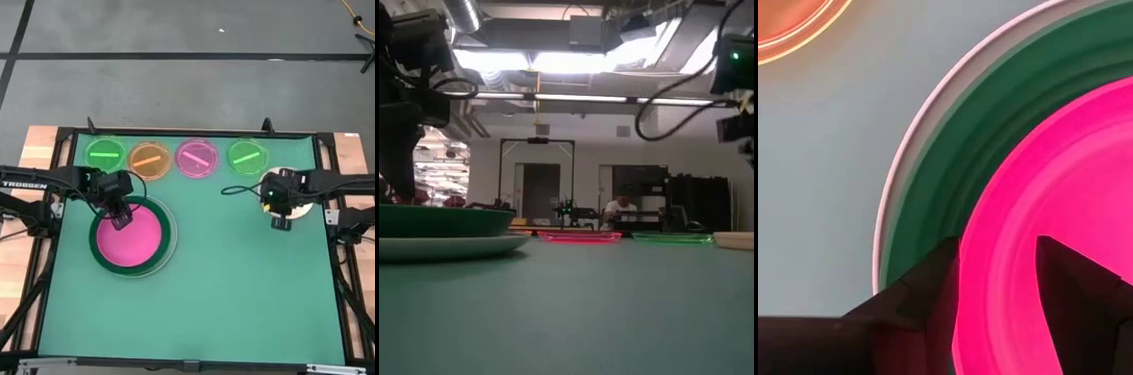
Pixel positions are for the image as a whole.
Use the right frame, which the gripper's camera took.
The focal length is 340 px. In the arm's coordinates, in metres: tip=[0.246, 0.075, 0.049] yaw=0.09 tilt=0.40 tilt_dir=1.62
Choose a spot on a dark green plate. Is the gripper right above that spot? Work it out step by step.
Dark green plate: pixel (941, 156)
Where the gripper would land: (989, 241)
Gap right in the image ≈ -0.019 m
Gap up in the image ≈ 0.035 m
Image right, in the arm's axes = (cos(yaw), sin(yaw)) = (cos(0.09), sin(0.09)) = (0.996, 0.090)
Image up, in the arm's axes = (-sin(yaw), cos(yaw)) = (-0.090, 0.996)
Move = gap right · image right + gap up · image up = -0.019 · (0.996, 0.090) + 0.035 · (-0.090, 0.996) = (-0.022, 0.033) m
Goal = tip + move = (0.246, 0.075) + (-0.022, 0.033) = (0.224, 0.108) m
Distance to move = √((-0.022)² + 0.033²) = 0.040 m
Lined up (within 0.02 m)? 0.040 ≥ 0.02, so no
